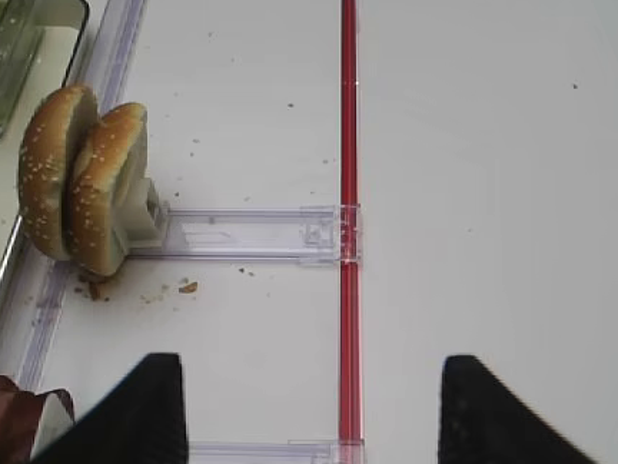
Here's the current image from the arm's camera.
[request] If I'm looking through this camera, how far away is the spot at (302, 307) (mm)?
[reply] 373 mm.
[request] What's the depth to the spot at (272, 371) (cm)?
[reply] 35.3 cm.
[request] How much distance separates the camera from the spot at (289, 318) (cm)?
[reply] 36.9 cm.
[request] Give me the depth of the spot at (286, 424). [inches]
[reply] 13.3 in.
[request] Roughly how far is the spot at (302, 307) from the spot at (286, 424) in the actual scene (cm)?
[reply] 6.3 cm.
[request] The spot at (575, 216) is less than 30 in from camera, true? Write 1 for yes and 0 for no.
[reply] 1
